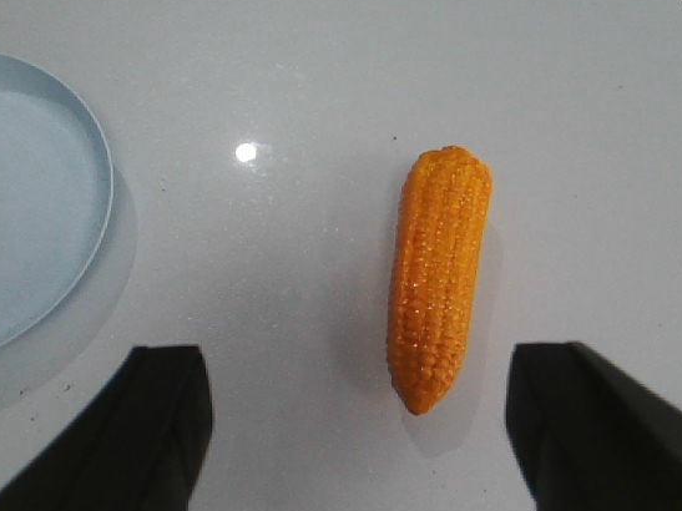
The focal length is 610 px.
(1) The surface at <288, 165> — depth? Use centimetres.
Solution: 36.3 centimetres.
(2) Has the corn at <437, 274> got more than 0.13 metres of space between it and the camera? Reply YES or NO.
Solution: YES.
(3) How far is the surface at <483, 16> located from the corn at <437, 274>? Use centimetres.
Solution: 20.5 centimetres.
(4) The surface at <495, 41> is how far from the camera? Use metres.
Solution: 0.394 metres.
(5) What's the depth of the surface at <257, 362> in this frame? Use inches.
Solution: 12.6 inches.
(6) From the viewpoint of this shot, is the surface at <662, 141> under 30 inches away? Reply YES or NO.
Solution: YES.
